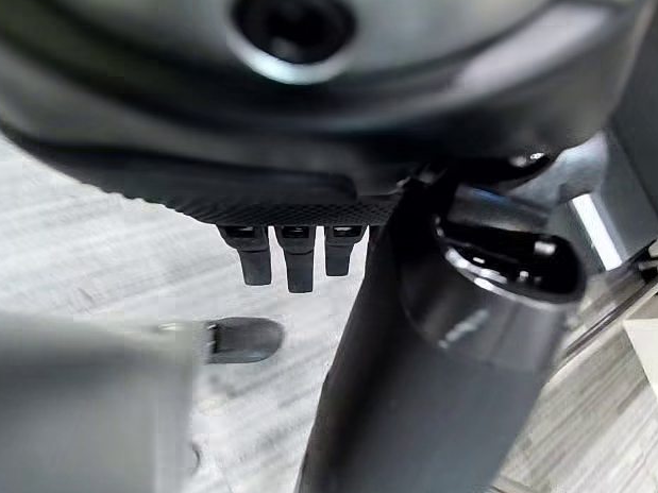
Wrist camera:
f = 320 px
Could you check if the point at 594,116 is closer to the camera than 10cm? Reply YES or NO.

YES.

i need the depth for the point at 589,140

6.2cm.

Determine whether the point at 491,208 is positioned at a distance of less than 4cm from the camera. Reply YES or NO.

NO.

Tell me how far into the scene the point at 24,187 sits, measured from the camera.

57.8cm.

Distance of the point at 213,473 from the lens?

55.2cm.

